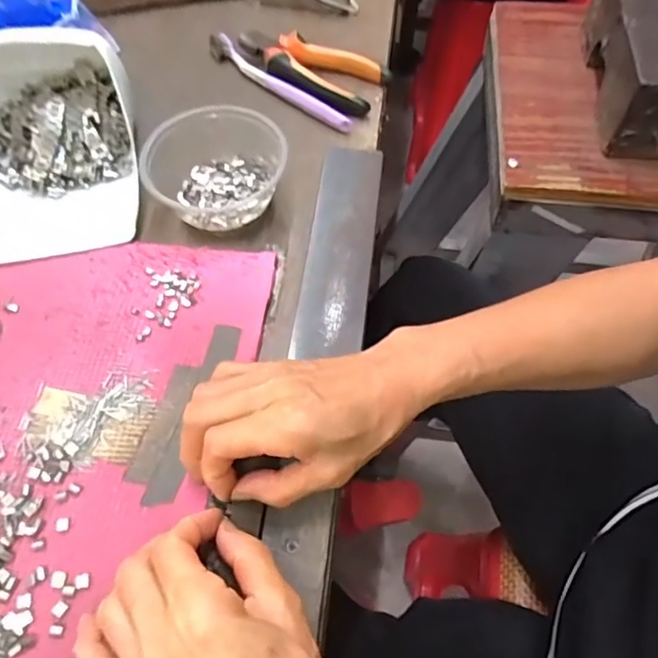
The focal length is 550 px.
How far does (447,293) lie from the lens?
2.016 ft

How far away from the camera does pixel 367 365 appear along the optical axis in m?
0.312

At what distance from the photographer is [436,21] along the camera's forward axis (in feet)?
4.053

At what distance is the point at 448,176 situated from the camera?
0.916m

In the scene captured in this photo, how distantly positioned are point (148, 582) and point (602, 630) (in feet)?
0.961

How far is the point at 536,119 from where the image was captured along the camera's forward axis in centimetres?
54.3

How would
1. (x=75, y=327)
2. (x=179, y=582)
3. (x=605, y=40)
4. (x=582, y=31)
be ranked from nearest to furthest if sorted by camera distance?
(x=179, y=582)
(x=75, y=327)
(x=605, y=40)
(x=582, y=31)

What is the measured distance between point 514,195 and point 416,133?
882mm

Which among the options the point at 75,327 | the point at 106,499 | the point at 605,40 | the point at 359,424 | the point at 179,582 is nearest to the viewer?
the point at 179,582

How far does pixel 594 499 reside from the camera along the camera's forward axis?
0.494 meters

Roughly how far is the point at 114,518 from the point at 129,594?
0.241ft

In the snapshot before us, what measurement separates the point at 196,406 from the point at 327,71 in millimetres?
376

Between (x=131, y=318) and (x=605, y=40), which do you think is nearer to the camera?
(x=131, y=318)

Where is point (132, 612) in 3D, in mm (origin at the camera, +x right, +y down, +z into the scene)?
(-89, 129, 252)

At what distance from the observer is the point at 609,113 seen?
50.2 centimetres

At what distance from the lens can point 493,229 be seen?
1.835ft

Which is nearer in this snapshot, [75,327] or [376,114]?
[75,327]

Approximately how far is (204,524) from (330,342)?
0.478 feet

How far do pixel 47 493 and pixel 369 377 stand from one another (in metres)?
0.203

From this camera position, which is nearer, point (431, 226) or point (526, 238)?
point (526, 238)

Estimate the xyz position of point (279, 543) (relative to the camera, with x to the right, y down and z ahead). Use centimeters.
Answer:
(-2.9, 12.5, 32.1)

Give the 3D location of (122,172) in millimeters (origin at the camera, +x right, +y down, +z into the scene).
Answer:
(-169, -128, 453)

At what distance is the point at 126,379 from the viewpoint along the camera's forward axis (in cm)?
36.4
